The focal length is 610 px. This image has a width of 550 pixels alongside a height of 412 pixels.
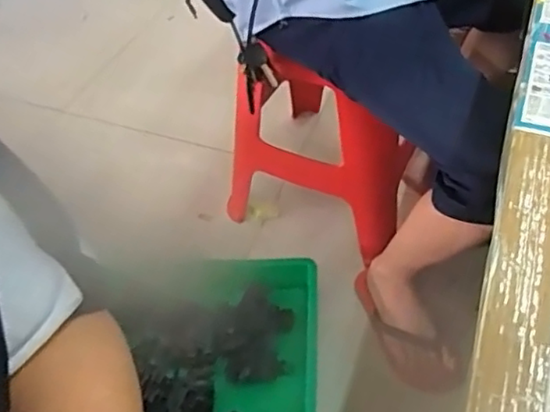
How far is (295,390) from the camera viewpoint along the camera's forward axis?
1079 mm

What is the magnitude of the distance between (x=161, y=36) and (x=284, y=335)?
3.446 feet

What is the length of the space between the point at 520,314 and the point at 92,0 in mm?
1860

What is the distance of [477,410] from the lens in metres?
0.313

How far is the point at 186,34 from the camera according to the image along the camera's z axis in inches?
70.48

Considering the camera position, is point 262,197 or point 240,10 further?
point 262,197

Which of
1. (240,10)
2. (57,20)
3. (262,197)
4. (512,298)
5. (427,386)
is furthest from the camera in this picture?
(57,20)

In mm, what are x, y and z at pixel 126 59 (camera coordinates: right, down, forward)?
(-413, -427, 1835)

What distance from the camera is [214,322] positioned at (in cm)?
117.0

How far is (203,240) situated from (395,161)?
0.459 metres

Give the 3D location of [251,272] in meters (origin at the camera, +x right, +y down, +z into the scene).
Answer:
(-0.034, 0.120, 1.208)

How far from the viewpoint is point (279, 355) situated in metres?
1.111

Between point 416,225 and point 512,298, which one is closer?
point 512,298

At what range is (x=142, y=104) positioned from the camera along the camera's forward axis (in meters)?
1.806

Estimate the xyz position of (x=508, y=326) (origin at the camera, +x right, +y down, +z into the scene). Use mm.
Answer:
(131, 68, 338)

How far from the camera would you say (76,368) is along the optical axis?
34.4 centimetres

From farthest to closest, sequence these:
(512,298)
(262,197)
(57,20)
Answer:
(57,20) → (262,197) → (512,298)

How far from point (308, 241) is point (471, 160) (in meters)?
0.572

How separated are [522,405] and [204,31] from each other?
161.0 cm

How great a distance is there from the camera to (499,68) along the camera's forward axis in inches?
43.98

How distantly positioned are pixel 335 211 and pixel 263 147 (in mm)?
220

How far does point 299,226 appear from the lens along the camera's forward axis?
1295mm

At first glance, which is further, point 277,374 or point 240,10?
point 277,374
